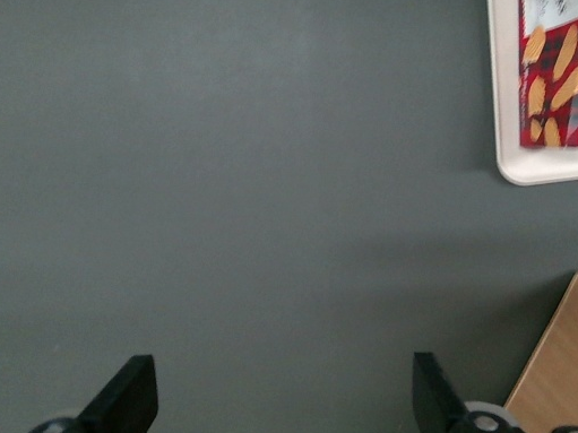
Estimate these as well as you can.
**Question:** Camera distance of the surface at x=79, y=188?
**Answer:** 571 mm

**Question:** What is the true 3D distance from the surface at x=60, y=170 to the surface at x=259, y=153?
**Answer:** 255 mm

**Question:** Along the viewing direction, how far away is the surface at x=259, y=153?
**Answer:** 540 mm

**Question:** Estimate how far from the lens the surface at x=298, y=144 is.
**Answer:** 532 mm

